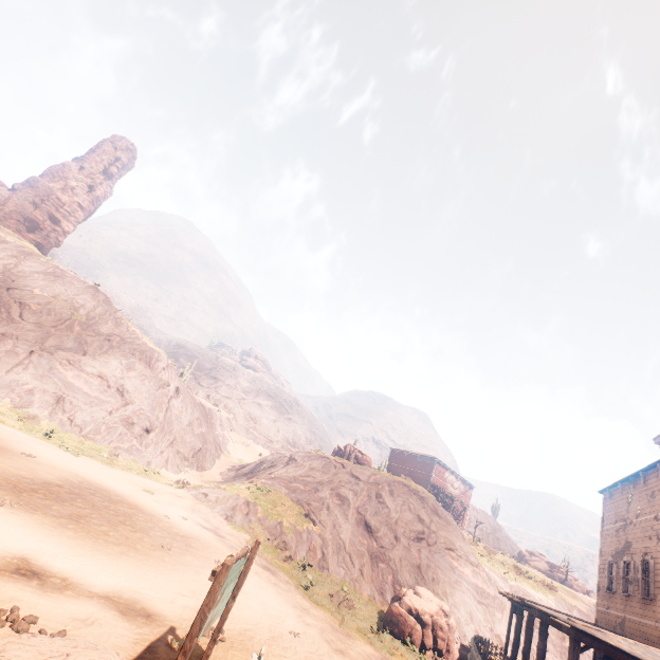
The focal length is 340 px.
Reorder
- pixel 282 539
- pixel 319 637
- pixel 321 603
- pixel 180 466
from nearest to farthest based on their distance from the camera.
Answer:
1. pixel 319 637
2. pixel 321 603
3. pixel 282 539
4. pixel 180 466

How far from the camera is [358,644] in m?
12.2

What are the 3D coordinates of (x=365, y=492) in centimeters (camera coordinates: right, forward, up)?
(299, 2861, -1380)

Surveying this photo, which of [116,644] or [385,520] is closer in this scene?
[116,644]

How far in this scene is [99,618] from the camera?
6.64 meters

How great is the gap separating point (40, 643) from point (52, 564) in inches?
266

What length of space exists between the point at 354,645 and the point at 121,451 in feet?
72.2

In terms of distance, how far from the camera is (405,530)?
2591cm

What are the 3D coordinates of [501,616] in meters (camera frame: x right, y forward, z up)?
(12.26, 24.13, -20.49)

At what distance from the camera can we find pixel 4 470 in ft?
39.7

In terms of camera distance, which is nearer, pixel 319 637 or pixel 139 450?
pixel 319 637

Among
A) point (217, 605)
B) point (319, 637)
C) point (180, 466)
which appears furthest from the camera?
point (180, 466)

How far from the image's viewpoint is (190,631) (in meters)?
4.58

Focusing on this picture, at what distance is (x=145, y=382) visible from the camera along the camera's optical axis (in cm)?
3128

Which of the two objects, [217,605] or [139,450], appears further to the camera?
[139,450]

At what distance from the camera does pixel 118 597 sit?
25.4 feet

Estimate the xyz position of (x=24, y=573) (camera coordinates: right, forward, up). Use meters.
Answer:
(-6.16, 6.85, -4.94)

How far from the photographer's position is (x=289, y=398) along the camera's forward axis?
70.5 m

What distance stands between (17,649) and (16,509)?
970 centimetres

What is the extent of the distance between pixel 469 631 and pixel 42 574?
25.0 meters

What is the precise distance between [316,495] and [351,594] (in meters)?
9.03

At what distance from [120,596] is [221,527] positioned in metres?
13.1

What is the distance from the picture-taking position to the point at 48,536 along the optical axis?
890 centimetres
